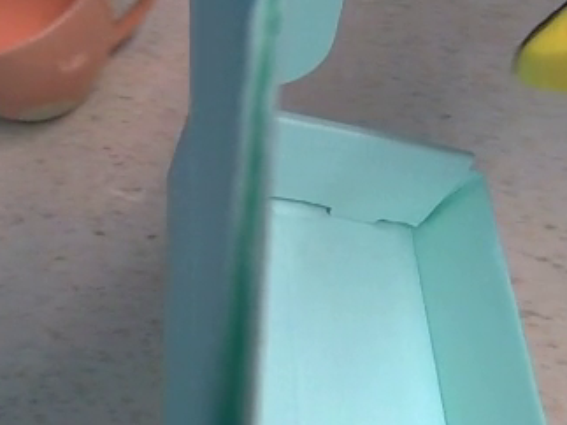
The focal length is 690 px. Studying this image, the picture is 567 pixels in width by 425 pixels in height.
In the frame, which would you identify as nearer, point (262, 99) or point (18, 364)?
point (262, 99)

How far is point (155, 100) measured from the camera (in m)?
0.419

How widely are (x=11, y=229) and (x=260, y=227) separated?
35.3cm

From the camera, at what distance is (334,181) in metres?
0.255

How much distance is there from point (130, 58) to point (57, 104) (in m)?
0.068

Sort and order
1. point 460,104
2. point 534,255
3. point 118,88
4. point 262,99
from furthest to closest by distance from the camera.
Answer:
point 118,88
point 460,104
point 534,255
point 262,99

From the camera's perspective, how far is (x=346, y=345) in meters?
0.240

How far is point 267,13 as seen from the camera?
2.52 inches

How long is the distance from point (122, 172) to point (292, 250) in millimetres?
171

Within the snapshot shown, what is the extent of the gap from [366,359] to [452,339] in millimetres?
30

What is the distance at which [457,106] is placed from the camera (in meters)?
0.384

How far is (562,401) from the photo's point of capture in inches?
11.42

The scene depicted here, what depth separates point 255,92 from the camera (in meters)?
0.063

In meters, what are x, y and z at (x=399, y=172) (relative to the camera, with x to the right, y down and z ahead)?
(0.040, -0.014, 0.251)

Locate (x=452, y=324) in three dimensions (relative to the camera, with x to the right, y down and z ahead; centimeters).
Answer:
(5.7, 3.9, 24.4)

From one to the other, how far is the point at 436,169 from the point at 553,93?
0.164 m

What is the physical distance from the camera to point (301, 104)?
0.402m

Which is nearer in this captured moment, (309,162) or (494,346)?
(494,346)

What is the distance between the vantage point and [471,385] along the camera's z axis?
0.229m

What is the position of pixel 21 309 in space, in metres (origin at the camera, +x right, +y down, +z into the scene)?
(-0.138, 0.052, 0.346)

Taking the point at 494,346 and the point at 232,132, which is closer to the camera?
the point at 232,132

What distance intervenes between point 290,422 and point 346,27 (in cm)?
28.1

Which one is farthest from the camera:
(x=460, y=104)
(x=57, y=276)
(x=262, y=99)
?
(x=460, y=104)
